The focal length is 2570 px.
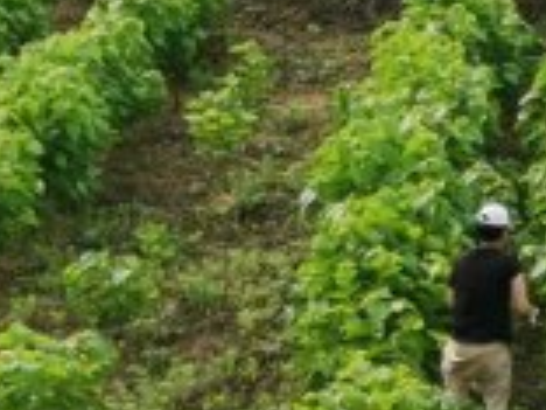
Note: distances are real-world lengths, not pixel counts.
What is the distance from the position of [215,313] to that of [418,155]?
1408 millimetres

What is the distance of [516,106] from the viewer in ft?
56.9

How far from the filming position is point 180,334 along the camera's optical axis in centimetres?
1365

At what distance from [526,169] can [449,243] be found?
9.17 feet

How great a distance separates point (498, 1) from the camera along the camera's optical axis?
57.8 feet

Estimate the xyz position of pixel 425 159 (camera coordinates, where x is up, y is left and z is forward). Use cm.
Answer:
(24, -79, 1351)

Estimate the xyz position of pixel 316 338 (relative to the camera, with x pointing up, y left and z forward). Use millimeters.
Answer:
(-617, -203, 11946)

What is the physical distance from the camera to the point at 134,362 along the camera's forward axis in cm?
1322

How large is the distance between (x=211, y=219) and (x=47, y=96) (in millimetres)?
1386

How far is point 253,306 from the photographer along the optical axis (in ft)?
45.8

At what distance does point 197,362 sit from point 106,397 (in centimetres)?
70

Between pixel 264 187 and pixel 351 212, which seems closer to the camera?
pixel 351 212

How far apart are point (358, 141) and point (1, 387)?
121 inches

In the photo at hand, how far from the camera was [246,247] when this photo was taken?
592 inches

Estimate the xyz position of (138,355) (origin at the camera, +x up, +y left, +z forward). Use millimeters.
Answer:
(-781, 699, 13316)

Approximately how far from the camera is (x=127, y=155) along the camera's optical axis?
1695 cm

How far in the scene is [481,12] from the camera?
1741 centimetres

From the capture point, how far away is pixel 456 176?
1340 centimetres

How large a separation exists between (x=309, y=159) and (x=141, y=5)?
1.88 metres
